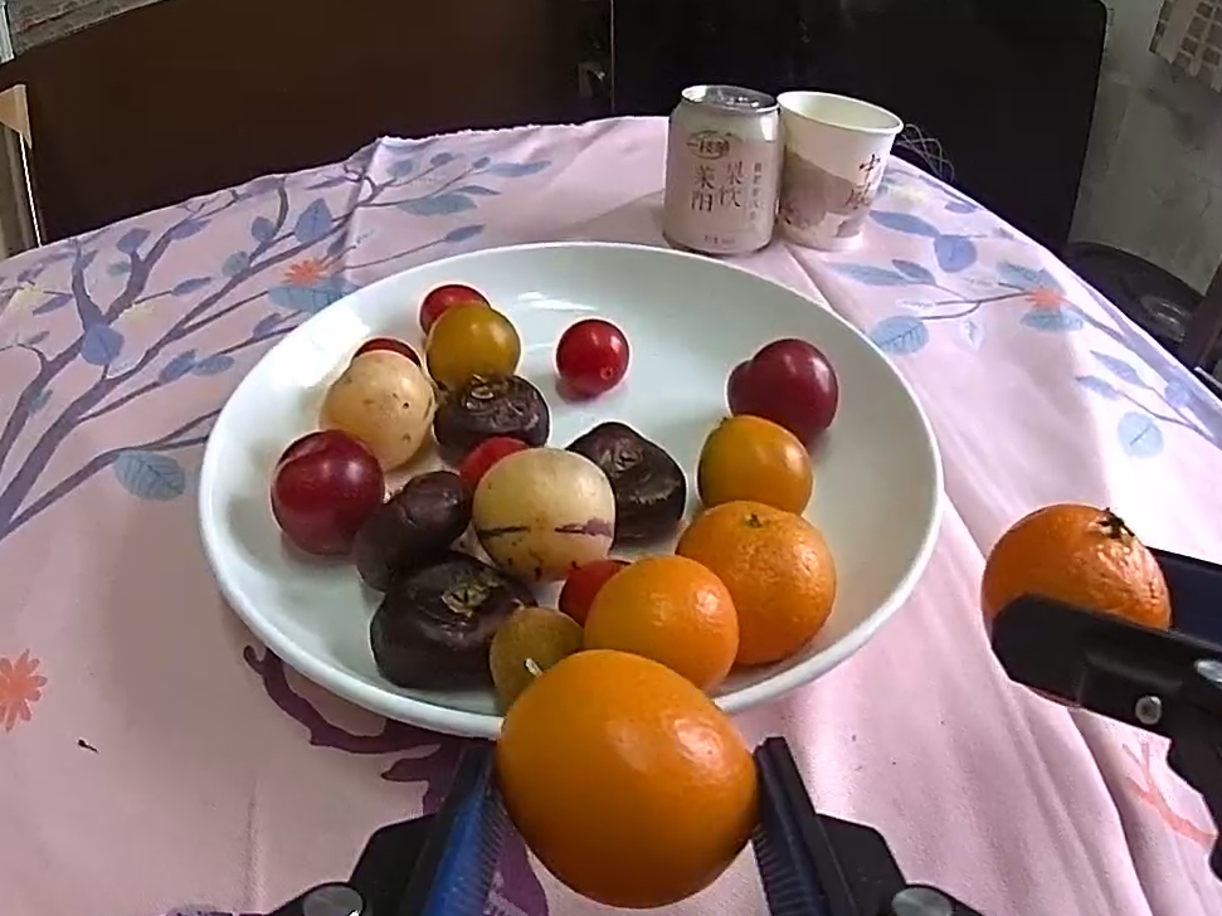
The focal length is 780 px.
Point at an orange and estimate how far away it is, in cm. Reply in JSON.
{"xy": [631, 784], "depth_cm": 10.2}
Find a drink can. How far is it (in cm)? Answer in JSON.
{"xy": [721, 181], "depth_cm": 37.6}
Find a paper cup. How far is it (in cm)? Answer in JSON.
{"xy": [833, 136], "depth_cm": 36.2}
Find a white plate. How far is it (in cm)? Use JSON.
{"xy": [694, 318], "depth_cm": 33.5}
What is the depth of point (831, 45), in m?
0.951
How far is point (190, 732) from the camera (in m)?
0.206
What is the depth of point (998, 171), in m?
1.170
